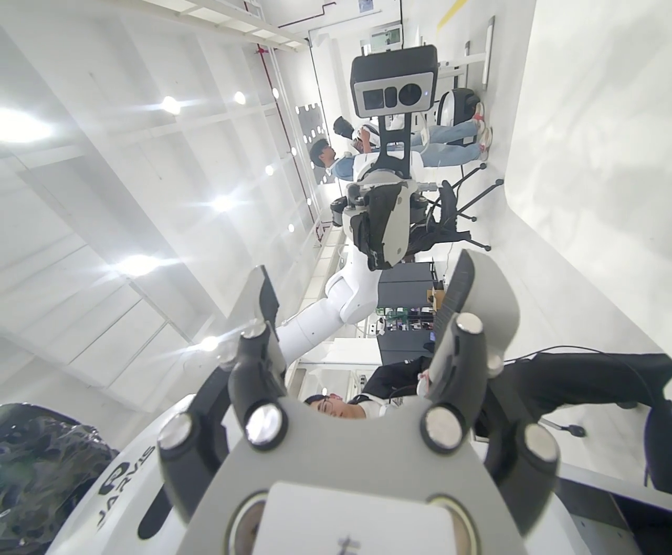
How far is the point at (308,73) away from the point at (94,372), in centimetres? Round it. 643cm
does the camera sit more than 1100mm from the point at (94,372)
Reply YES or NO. YES
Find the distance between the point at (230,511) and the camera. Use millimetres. 46mm
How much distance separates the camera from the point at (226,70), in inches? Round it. 168in
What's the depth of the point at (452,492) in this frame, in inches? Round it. 2in
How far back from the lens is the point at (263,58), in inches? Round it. 203in
